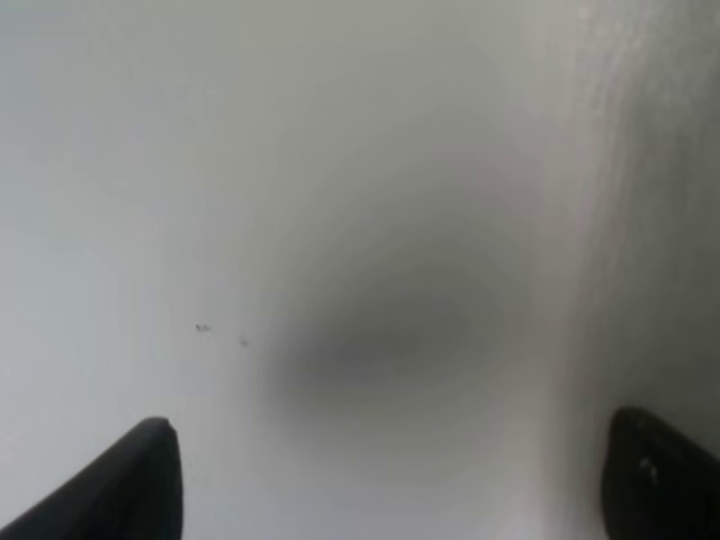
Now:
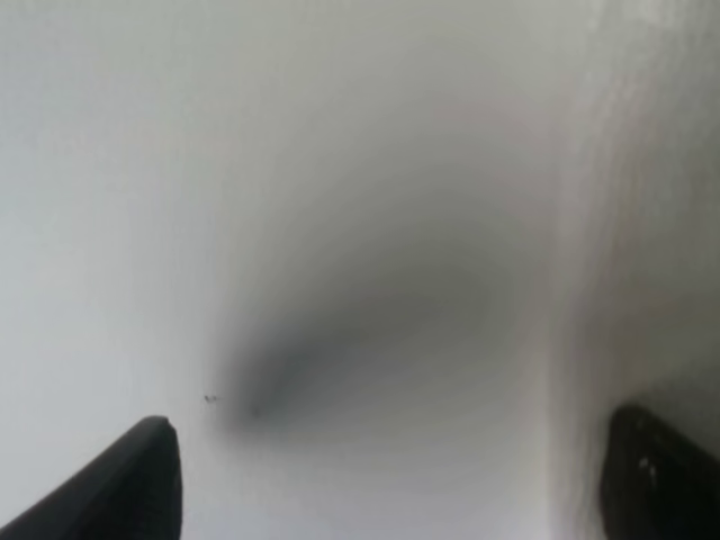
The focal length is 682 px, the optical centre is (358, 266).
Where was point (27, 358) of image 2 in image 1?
[44, 282]
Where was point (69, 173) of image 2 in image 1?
[98, 112]
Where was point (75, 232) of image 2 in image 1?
[99, 166]
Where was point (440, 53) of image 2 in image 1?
[431, 19]
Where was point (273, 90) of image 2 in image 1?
[285, 46]
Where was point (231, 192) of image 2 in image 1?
[241, 136]
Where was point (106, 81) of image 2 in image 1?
[138, 32]
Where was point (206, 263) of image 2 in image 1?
[215, 200]
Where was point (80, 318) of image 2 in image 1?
[96, 246]
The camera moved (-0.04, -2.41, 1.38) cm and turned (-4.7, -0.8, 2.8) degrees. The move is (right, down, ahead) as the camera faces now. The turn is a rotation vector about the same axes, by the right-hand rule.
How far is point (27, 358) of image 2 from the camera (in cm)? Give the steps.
In image 1: (44, 282)
Lens distortion: small
Without the rotation = (44, 282) rotated by (4.7, 0.8, -2.8) degrees = (55, 241)
Shift in y = 241 - 358 = -117 px
Pixels from centre = 241 - 266 = -25 px
Depth = (focal length * move down - pixels from centre * move ahead) / shift = (682 * (-2.41) - (-25) * 1.38) / (-117) = (-1643.62 - (-34.5)) / (-117) = -1609.12 / (-117) = 13.8 cm
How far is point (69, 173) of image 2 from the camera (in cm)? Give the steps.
In image 1: (98, 112)
Lens distortion: small
Without the rotation = (98, 112) rotated by (4.7, 0.8, -2.8) degrees = (95, 66)
Shift in y = 66 - 173 = -107 px
Pixels from centre = 66 - 266 = -200 px
Depth = (focal length * move down - pixels from centre * move ahead) / shift = (682 * (-2.41) - (-200) * 1.38) / (-107) = (-1643.62 - (-276)) / (-107) = -1367.62 / (-107) = 12.8 cm
